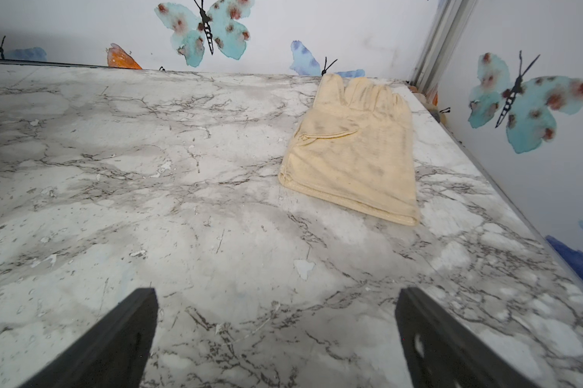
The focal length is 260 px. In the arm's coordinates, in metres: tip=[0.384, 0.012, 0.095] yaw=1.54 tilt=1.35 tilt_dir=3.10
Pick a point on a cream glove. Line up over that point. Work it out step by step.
Cream glove: at (346, 163)
Going straight down, the gripper lands at: (269, 378)
Gap right in the picture ≈ 0.078 m
Gap up in the picture ≈ 0.167 m
Picture right, in the arm's axes = (cos(yaw), sin(yaw)) = (cos(1.54), sin(1.54)) = (0.031, 1.000)
Picture up, in the arm's axes = (-sin(yaw), cos(yaw)) = (-1.000, 0.031)
Move = gap right * picture right + gap up * picture up = 0.078 * (0.031, 1.000) + 0.167 * (-1.000, 0.031) = (-0.165, 0.083) m
Goal = tip + move = (0.384, 0.012) + (-0.165, 0.083) = (0.219, 0.095) m
Length of the move = sqrt((-0.165)^2 + 0.083^2) = 0.185 m
Lined up already (within 0.02 m)? 0.185 >= 0.02, so no
